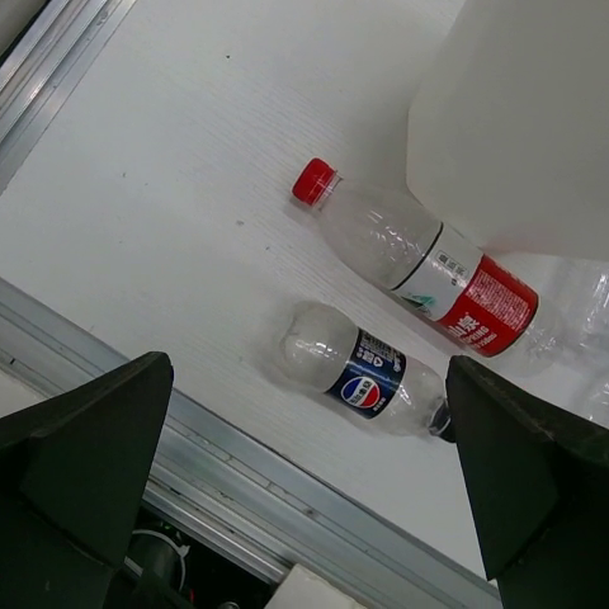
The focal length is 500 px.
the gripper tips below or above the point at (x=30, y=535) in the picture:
above
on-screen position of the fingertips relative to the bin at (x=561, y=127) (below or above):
below
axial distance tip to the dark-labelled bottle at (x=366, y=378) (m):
0.099
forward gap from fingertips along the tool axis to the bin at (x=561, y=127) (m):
0.074
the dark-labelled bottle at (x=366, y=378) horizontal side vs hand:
right
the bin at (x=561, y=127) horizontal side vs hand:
right
